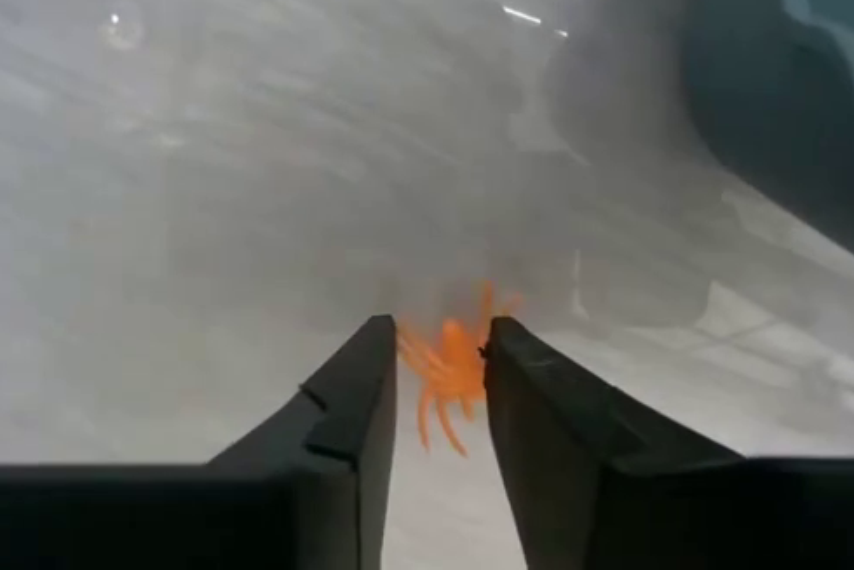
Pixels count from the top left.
Q1. How big a vertical shift, in the gripper's own frame, aims the gripper at the orange spider @ column 448, row 368?
A1. down 1.0 centimetres

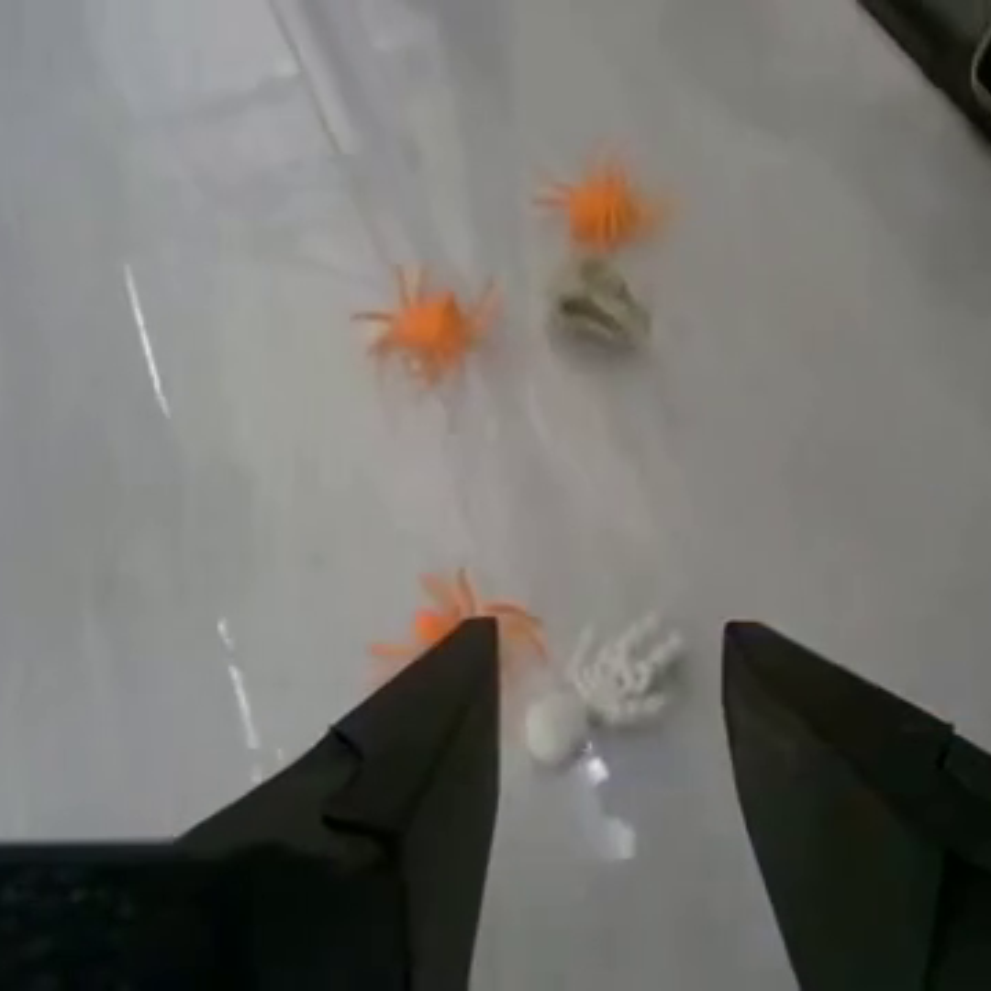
Q2. How big a vertical shift, in the gripper's own frame, aims the gripper at the rubbery orange spider @ column 609, row 210?
1: down 4.8 centimetres 2: up 4.8 centimetres
A2. 2

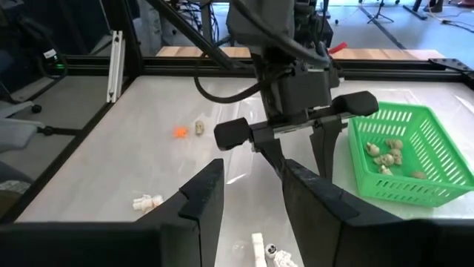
Q3. How big a vertical shift, in the gripper's own frame, aims the gripper at the little white skeleton @ column 145, row 203?
1: up 12.6 centimetres 2: down 12.6 centimetres
A3. 2

